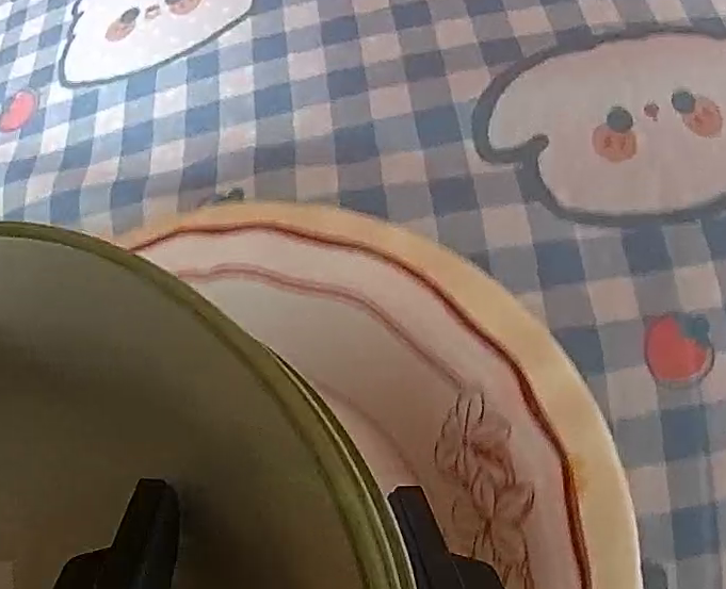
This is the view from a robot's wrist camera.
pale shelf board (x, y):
not found
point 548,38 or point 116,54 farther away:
point 116,54
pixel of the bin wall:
bin wall not found
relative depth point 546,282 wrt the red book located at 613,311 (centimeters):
red book not found
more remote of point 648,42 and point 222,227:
point 648,42
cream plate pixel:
537,418
